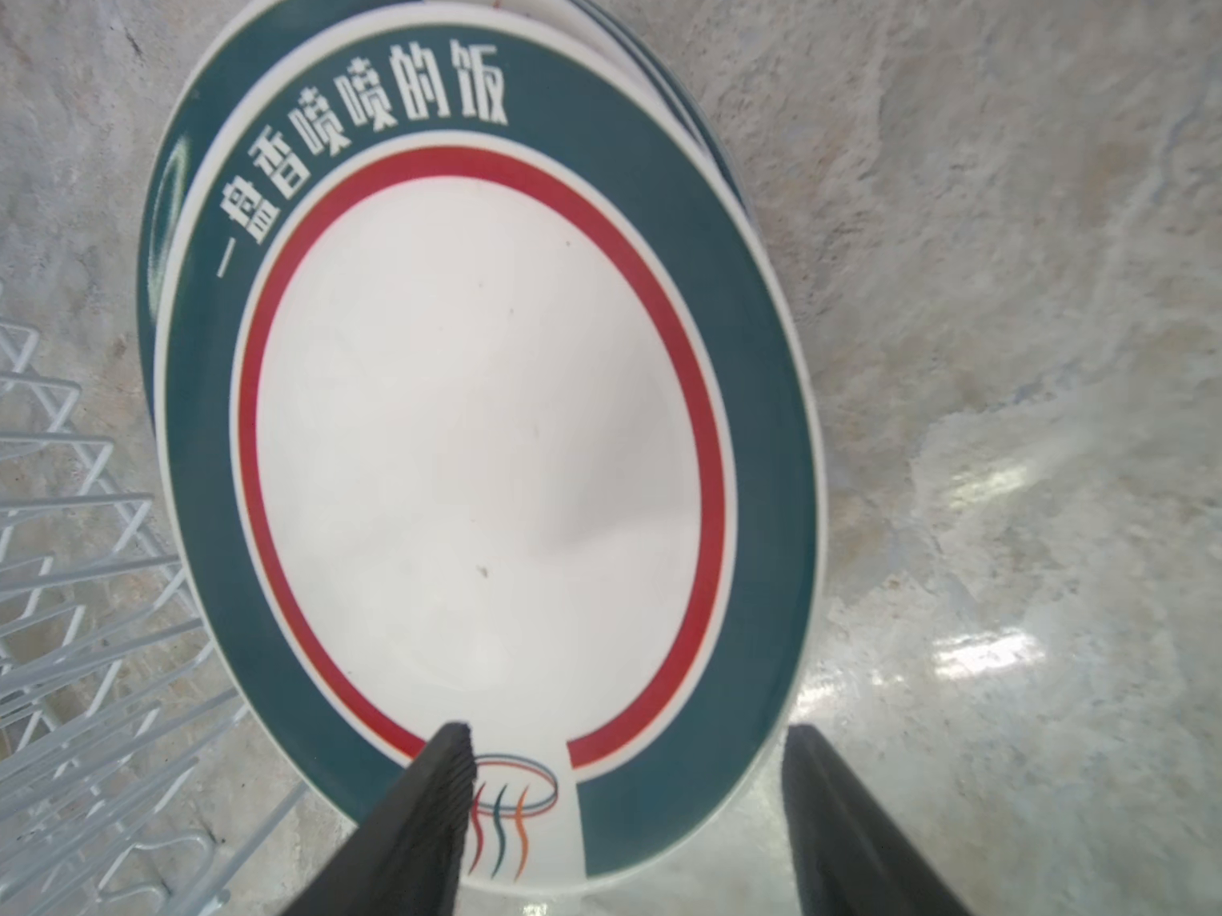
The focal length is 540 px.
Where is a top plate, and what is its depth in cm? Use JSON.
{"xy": [494, 475], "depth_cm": 13.5}
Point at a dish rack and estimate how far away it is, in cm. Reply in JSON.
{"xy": [67, 692], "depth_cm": 29.3}
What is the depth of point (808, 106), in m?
0.117
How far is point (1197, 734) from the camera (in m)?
0.115
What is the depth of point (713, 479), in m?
0.100
